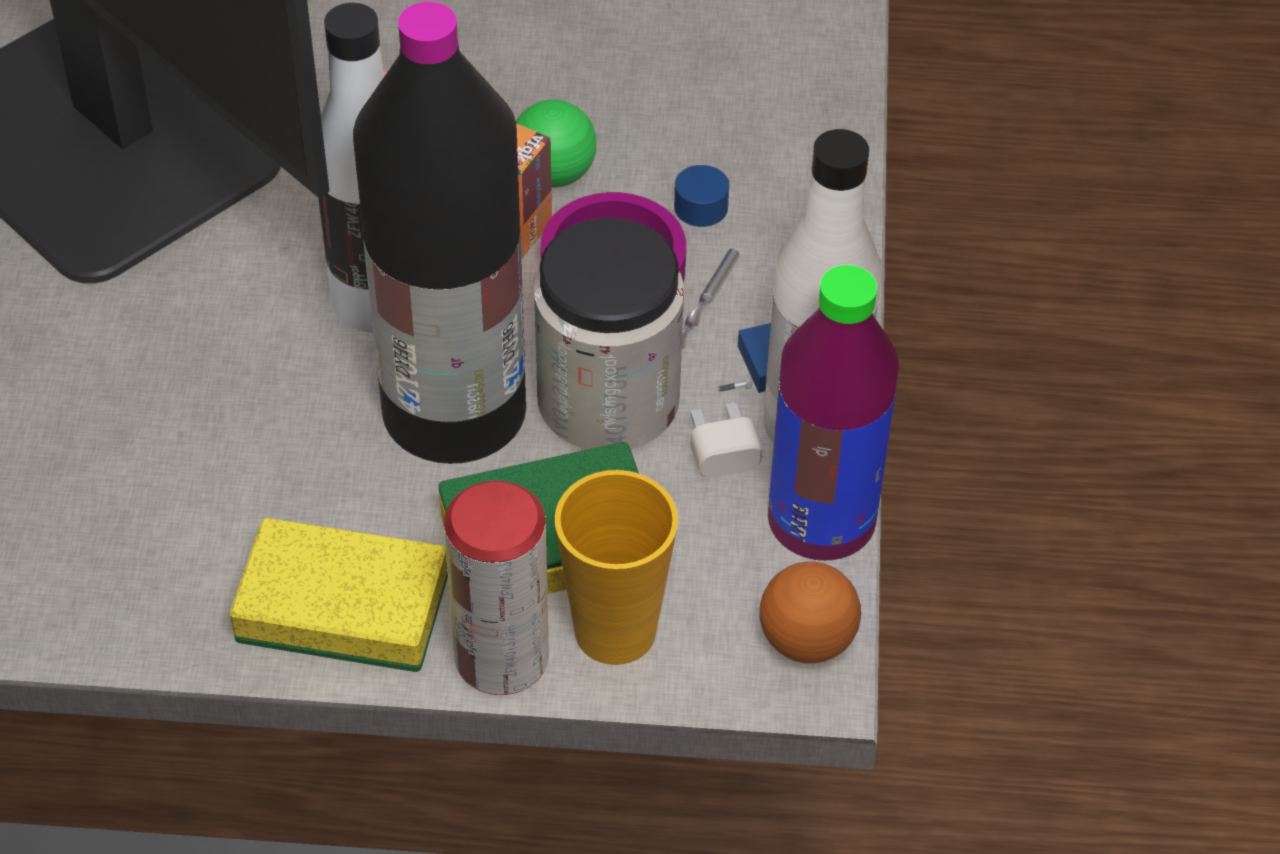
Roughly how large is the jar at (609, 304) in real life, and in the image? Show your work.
True size: about 13.5 cm
Edge pixels: (609, 218), (609, 444)
Size in the image = 444 - 218 = 226 px
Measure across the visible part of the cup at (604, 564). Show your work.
True size: about 5.8 cm
Edge pixels: (561, 556), (666, 577)
Size in the image = sqrt((666 - 561)^2 + (577 - 556)^2) = 107 px
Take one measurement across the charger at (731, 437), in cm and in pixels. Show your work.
True size: about 4.0 cm
Edge pixels: (690, 445), (756, 433)
Size in the image = sqrt((756 - 690)^2 + (445 - 433)^2) = 67 px
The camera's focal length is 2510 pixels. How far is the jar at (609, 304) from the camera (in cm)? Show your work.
Depth = focal length * true size / size in the image = 2510 * 13.5 / 226 = 149.9 cm
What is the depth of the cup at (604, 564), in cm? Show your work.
Depth = focal length * true size / size in the image = 2510 * 5.8 / 107 = 136.1 cm
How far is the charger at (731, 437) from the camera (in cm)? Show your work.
Depth = focal length * true size / size in the image = 2510 * 4.0 / 67 = 149.9 cm
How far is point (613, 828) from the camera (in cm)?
206.9
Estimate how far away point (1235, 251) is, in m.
2.487
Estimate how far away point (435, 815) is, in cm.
207.4
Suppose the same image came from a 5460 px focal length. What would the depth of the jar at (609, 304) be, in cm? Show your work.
Depth = focal length * true size / size in the image = 5460 * 13.5 / 226 = 326.2 cm
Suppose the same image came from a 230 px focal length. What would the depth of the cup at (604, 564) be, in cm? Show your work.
Depth = focal length * true size / size in the image = 230 * 5.8 / 107 = 12.5 cm
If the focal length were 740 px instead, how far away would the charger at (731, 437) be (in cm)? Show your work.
Depth = focal length * true size / size in the image = 740 * 4.0 / 67 = 44.2 cm
